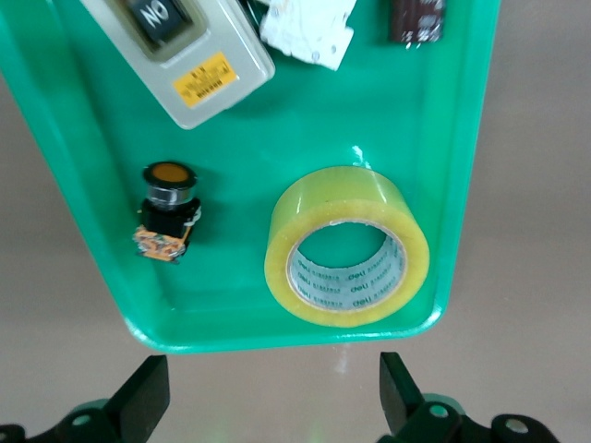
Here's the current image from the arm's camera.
real distance the green tray near (399, 105) to the tape near (360, 294) (m): 0.139
the tape grasp width (m): 0.106
closer to camera (the tape vs the green tray): green tray
